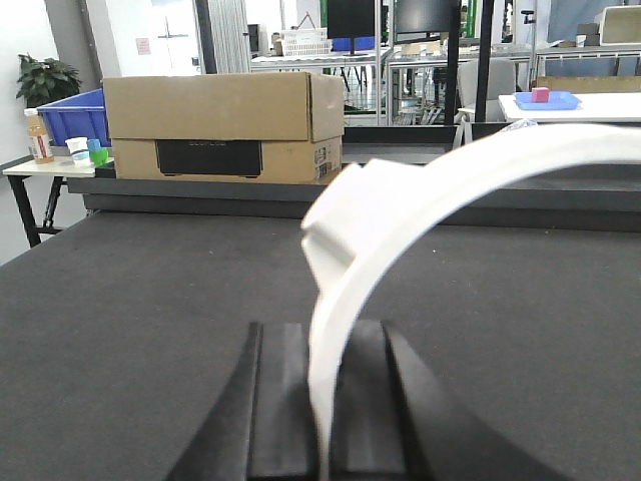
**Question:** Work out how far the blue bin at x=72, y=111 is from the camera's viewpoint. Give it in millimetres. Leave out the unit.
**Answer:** 1700

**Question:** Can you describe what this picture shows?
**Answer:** A curved white object is close to the camera above a dark surface, with a large brown box behind it and shelves, containers and a plant in the background.

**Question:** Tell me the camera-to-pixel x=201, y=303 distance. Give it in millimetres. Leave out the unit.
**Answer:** 741

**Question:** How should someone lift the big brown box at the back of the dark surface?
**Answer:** Support it from underneath with both hands and keep it level.

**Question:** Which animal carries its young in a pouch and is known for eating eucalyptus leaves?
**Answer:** The koala

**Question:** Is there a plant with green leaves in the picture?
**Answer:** Yes, there is a leafy green plant at the far left.

